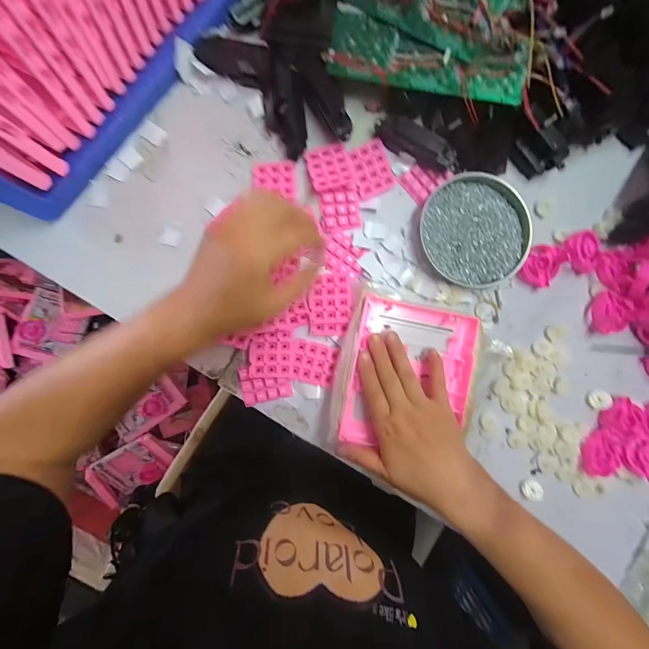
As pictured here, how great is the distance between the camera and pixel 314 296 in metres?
0.332

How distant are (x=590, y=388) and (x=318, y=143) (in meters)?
0.477

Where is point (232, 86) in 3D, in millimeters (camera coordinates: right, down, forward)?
(-113, -293, 342)

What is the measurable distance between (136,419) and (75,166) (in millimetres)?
553

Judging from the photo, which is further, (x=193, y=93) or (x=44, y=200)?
(x=193, y=93)

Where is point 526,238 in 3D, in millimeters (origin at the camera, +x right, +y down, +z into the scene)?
(249, -106, 342)

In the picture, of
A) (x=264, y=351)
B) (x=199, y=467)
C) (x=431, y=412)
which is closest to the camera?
(x=431, y=412)

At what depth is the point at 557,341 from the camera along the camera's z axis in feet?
1.176

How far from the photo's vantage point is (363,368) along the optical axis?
304 millimetres

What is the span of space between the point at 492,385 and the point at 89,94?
56.3 centimetres

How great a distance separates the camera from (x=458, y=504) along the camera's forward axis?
250 millimetres

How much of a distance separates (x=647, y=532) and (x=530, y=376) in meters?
0.258

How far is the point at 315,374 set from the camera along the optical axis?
1.116 ft

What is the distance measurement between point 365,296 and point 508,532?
25.6cm

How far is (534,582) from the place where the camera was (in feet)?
0.796

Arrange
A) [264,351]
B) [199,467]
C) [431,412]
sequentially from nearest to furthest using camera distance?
[431,412]
[264,351]
[199,467]

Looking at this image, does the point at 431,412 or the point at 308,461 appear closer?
the point at 431,412

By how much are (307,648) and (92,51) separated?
0.535m

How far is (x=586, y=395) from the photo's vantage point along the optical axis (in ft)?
1.192

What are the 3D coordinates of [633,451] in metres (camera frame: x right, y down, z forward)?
(0.389, 0.161, 0.350)

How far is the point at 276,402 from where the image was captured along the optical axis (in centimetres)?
34.2

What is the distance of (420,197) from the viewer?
1.153 feet

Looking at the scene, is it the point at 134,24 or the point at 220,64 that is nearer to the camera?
the point at 134,24
